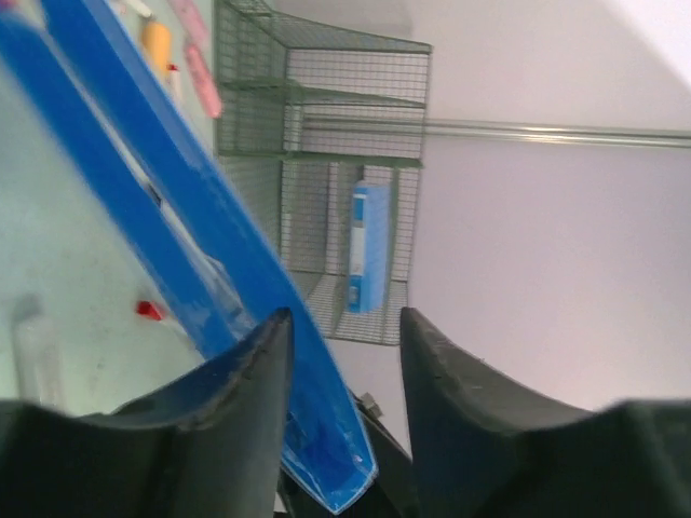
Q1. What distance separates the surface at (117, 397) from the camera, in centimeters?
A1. 38.7cm

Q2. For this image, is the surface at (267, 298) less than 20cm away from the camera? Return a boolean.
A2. true

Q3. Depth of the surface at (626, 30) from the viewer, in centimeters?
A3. 73.1cm

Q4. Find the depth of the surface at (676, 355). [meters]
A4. 0.884m

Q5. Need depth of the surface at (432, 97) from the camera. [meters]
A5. 0.941m

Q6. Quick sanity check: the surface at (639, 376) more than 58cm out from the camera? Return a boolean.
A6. true

